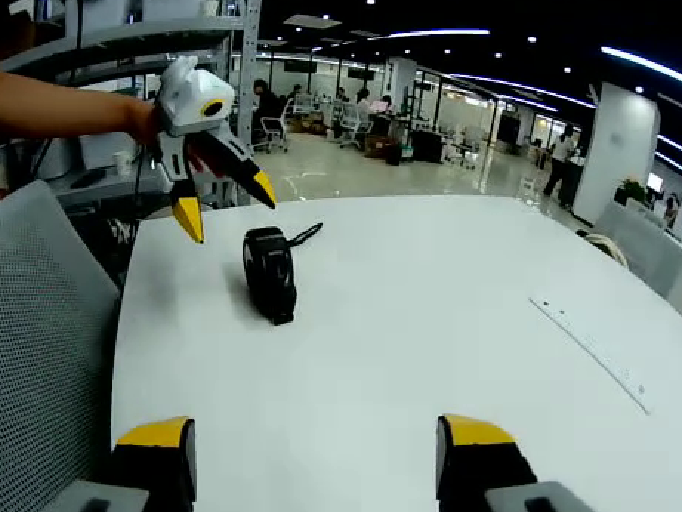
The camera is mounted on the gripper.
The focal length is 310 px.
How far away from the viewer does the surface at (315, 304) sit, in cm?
37.7 centimeters
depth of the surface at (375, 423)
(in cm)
24.1 centimeters
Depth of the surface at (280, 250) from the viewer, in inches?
12.8 inches
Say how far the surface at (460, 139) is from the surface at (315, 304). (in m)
6.270 meters
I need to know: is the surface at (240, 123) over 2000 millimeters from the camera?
nope
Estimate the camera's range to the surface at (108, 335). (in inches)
11.9 inches
